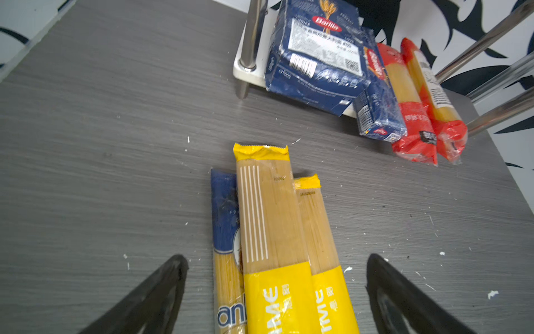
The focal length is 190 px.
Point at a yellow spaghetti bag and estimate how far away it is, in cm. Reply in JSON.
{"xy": [279, 290], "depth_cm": 20.5}
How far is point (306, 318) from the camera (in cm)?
20.4
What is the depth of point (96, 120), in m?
0.265
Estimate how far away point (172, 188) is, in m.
0.259
